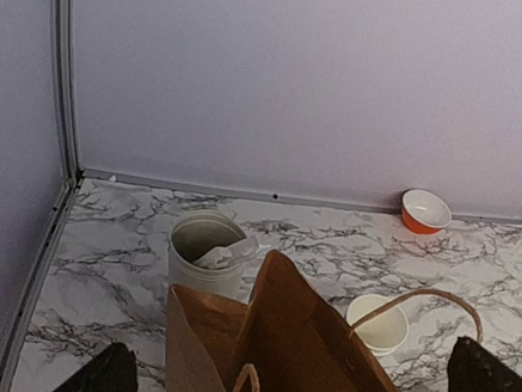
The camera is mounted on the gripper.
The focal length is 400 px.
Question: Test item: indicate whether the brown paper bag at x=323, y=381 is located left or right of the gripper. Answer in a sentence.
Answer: The brown paper bag at x=323, y=381 lies to the gripper's right.

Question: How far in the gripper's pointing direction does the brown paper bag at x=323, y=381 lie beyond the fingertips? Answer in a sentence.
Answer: Counting only the direction the gripper points, the brown paper bag at x=323, y=381 is ahead of the jaw tips by 5 in.

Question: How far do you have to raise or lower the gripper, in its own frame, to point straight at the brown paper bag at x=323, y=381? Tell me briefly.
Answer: Shift 8 in down.

